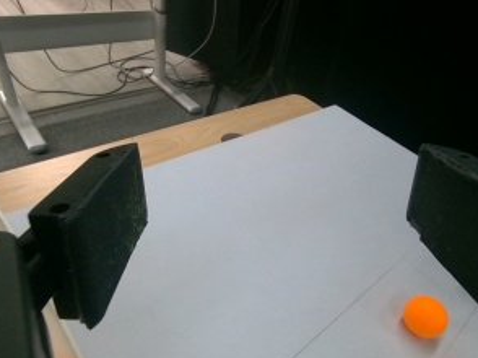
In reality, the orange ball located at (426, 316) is 4.0 centimetres wide.
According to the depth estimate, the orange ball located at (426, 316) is 33.5 centimetres from the camera.
